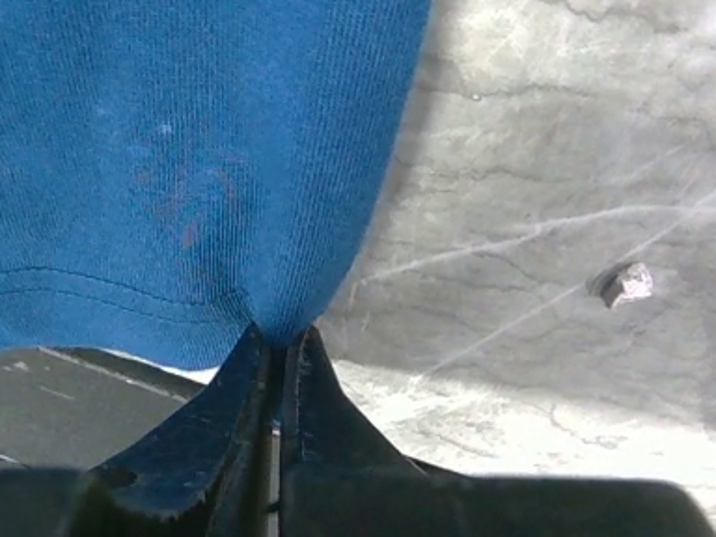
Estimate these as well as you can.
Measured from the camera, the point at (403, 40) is 97 millimeters away.
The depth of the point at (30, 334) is 159 millimeters.
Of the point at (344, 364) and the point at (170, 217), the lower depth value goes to the point at (170, 217).
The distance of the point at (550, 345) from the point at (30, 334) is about 111 millimeters.
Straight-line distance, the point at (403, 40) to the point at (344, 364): 77 millimeters.
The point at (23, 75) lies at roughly 113 millimeters from the camera.
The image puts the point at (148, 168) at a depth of 124 millimeters.
